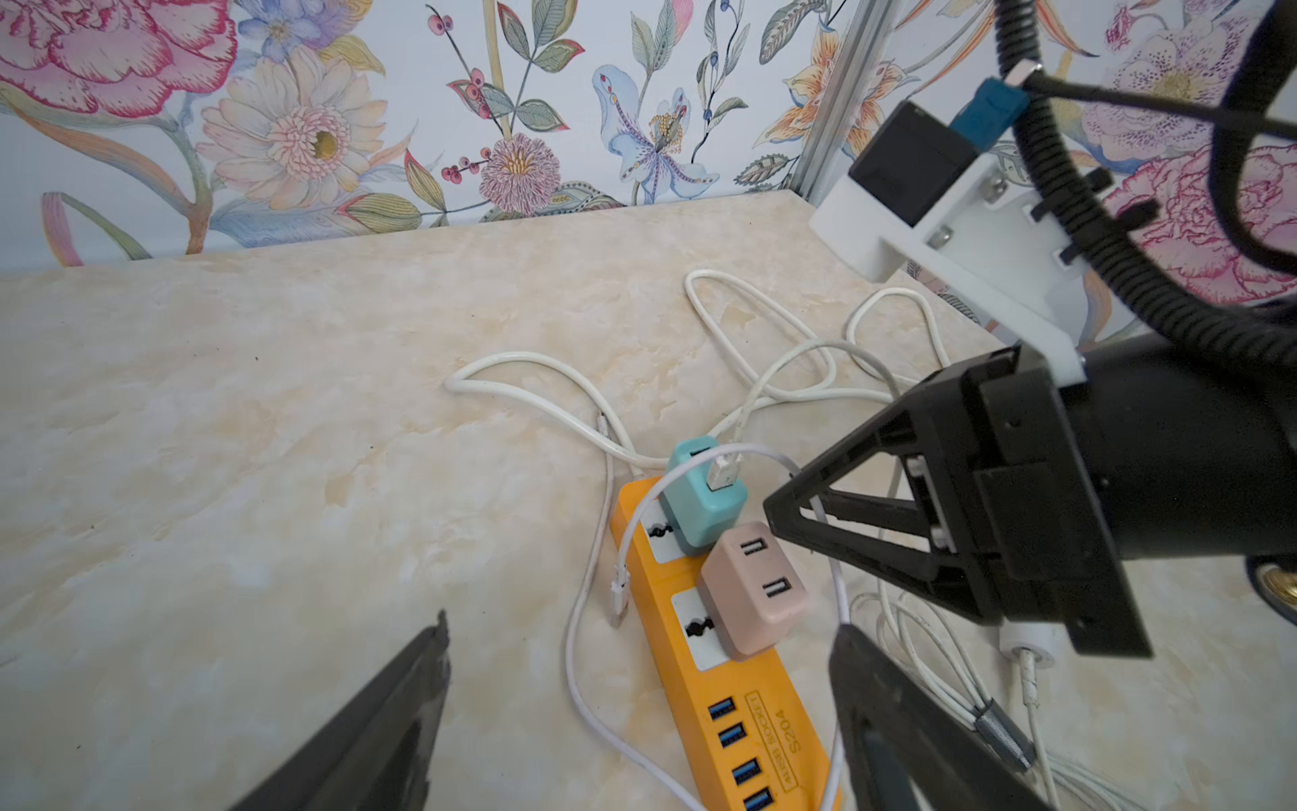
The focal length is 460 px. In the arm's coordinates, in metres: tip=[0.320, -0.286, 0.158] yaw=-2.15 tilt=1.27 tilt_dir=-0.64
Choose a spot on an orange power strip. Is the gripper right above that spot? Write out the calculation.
Orange power strip: pixel (758, 762)
Where the gripper would land: (578, 775)
Error right in the image ≈ 0.067 m
Error up in the image ≈ 0.000 m
Image right, in the arm's axes = (cos(yaw), sin(yaw)) = (cos(-2.15), sin(-2.15)) = (-0.547, -0.837)
Image up, in the arm's axes = (-sin(yaw), cos(yaw)) = (0.837, -0.547)
Move = error right · image right + error up · image up = 0.067 · (-0.547, -0.837) + 0.000 · (0.837, -0.547) = (-0.037, -0.056) m
Goal = tip + move = (0.320, -0.286) + (-0.037, -0.056) = (0.283, -0.342) m
Length of the move = √((-0.037)² + (-0.056)²) = 0.067 m
Lined up (within 0.02 m)? 0.067 ≥ 0.02, so no
